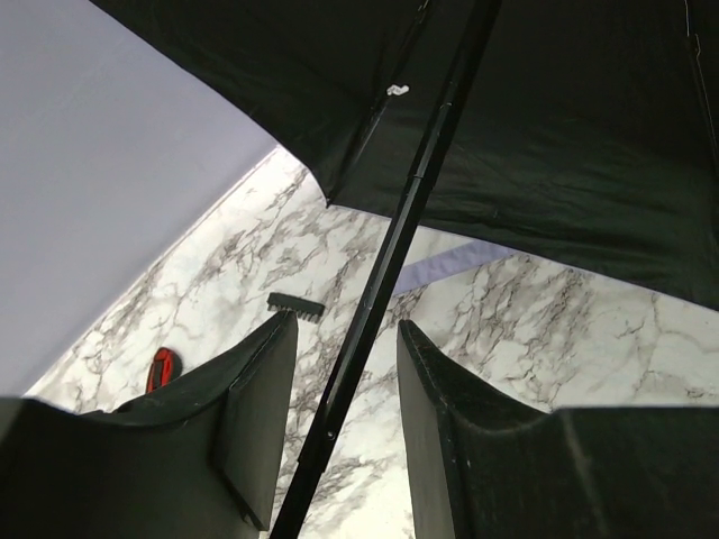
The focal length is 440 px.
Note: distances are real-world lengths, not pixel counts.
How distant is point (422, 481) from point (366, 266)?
1.476 feet

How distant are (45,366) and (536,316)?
670mm

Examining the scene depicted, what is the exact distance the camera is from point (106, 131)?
20.06 inches

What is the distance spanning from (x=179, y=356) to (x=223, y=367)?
0.52 meters

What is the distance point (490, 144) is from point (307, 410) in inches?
13.92

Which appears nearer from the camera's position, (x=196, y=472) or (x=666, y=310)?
(x=196, y=472)

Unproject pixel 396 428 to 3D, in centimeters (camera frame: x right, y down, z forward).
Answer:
(3.4, 15.6, 44.7)

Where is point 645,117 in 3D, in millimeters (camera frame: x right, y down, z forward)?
(273, -152, 420)

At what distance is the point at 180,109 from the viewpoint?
551 millimetres

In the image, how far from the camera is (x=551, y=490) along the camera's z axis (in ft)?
0.12

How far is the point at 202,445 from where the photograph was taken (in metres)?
0.06

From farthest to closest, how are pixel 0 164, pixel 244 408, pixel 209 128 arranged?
1. pixel 209 128
2. pixel 0 164
3. pixel 244 408

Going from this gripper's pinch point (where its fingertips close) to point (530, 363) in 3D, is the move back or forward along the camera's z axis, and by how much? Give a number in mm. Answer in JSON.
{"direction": "forward", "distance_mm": 283}

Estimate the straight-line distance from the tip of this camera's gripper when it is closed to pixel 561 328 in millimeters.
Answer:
354

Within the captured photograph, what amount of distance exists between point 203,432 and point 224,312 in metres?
0.53

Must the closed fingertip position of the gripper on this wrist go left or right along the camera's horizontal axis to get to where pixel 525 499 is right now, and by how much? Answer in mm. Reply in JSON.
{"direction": "right", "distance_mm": 22}

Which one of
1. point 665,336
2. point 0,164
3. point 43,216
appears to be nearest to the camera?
point 665,336

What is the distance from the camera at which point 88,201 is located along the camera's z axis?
0.54 metres

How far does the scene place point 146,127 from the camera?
537 millimetres

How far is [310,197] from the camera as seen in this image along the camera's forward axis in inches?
23.84

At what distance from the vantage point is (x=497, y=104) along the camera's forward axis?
464 millimetres

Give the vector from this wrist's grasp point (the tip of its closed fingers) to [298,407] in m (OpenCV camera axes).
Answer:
(-0.065, 0.128, 0.339)

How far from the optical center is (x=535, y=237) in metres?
0.48

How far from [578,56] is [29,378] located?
80.6cm

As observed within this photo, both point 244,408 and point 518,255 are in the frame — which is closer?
point 244,408

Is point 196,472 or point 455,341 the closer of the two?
point 196,472

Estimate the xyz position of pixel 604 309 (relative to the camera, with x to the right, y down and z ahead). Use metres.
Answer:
(0.239, 0.034, 0.430)
